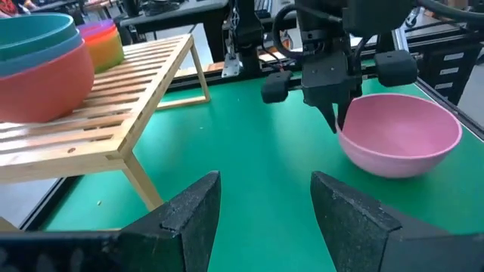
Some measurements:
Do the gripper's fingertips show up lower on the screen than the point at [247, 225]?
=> No.
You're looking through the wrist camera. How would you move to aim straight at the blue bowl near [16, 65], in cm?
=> It needs 23.6 centimetres to the left and 4.1 centimetres up.
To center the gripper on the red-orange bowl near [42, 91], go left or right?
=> My answer: left.
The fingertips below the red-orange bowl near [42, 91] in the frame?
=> Yes.
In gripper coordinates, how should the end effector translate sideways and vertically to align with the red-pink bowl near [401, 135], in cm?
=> The alignment correction needed for the red-pink bowl near [401, 135] in gripper coordinates is 23.6 centimetres to the right and 7.1 centimetres down.
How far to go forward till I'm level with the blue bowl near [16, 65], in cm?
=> Approximately 15.3 centimetres.
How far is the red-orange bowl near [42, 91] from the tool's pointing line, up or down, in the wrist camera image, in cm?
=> 1.3 centimetres up in the wrist view.
